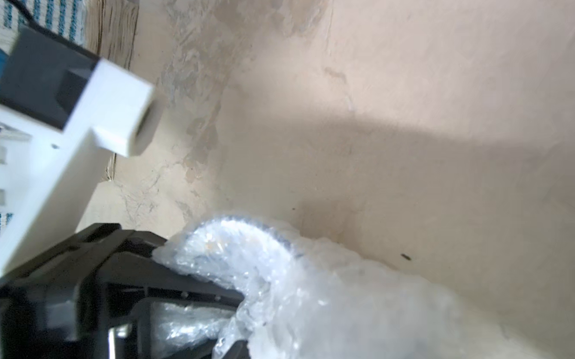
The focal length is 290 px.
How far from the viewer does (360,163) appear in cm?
15.0

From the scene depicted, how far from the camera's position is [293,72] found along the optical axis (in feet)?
0.613

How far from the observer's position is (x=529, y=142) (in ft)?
0.326

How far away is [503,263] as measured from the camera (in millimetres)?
103

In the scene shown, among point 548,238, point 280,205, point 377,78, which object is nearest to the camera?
point 548,238

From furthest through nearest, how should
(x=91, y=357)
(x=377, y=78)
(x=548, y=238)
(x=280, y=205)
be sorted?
(x=280, y=205) > (x=377, y=78) > (x=91, y=357) > (x=548, y=238)

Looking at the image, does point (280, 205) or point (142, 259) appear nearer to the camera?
point (142, 259)

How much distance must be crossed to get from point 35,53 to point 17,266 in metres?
0.075

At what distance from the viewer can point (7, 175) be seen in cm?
13.0

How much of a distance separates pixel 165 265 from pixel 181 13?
235 millimetres

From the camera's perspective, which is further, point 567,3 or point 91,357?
point 91,357

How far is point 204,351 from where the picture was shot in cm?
13.6

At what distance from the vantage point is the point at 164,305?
13.4 cm

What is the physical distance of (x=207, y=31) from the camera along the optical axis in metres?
0.257

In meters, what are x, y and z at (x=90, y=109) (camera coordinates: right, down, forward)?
(-0.074, -0.024, 0.123)

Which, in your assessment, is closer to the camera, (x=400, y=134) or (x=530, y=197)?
(x=530, y=197)

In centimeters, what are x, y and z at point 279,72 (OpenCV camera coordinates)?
(-0.3, -6.5, 19.5)

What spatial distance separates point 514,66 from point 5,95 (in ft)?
0.632

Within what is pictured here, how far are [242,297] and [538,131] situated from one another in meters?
0.138

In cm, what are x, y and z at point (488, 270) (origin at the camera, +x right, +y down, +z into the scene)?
(8.2, 3.5, 10.6)

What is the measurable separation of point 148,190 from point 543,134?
1.102ft

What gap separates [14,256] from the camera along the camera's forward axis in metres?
0.119

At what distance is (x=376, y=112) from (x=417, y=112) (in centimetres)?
2.2
